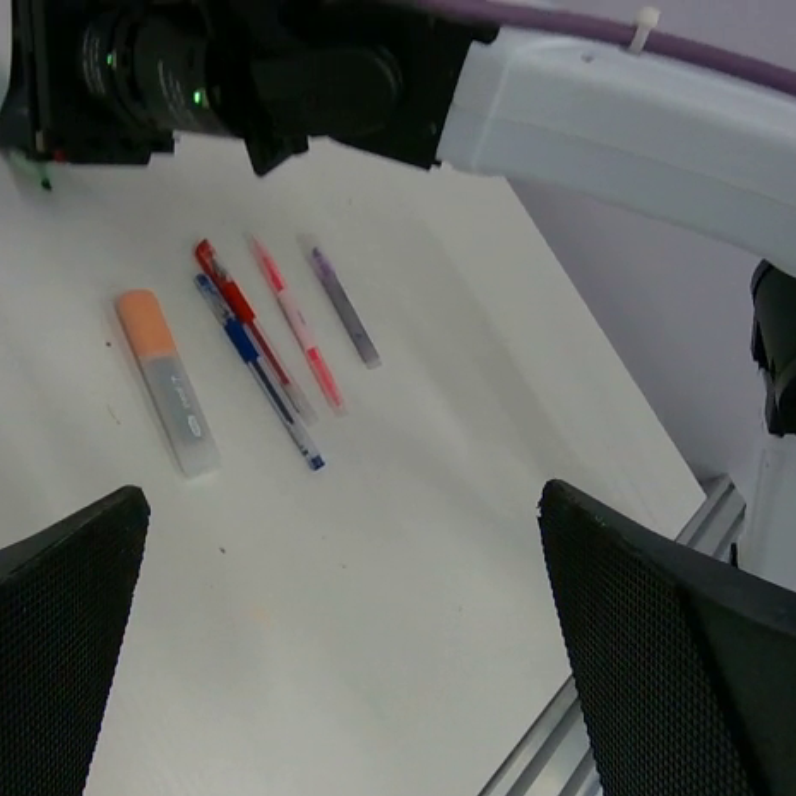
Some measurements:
From this view, does the orange cap at [139, 308] appear narrower than 1 cm? Return a boolean.
false
Centring the orange cap at [139, 308] horizontally in the frame: does it need to travel right or left?
right
Which side of the image should the red pen at [204, 252] move toward to become horizontally centred?
right
